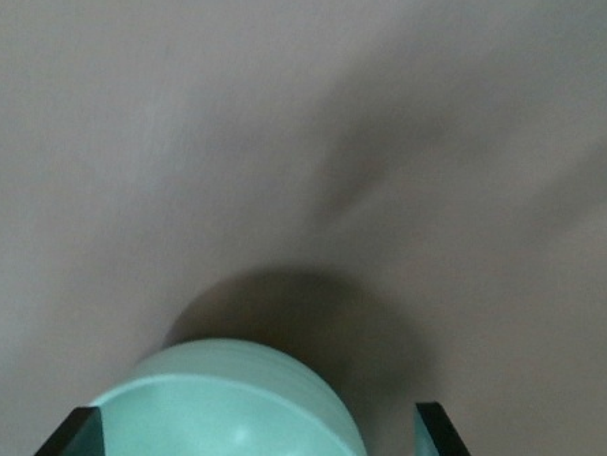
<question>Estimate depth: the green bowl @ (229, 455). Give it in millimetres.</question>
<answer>263 millimetres</answer>
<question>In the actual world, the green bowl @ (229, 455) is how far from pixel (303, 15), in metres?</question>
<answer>0.207 metres</answer>
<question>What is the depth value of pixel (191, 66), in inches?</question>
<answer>7.9 inches</answer>
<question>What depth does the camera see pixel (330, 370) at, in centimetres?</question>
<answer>25.3 centimetres</answer>
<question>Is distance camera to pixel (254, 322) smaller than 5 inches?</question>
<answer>No</answer>
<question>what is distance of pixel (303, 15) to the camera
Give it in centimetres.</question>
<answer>18.8 centimetres</answer>
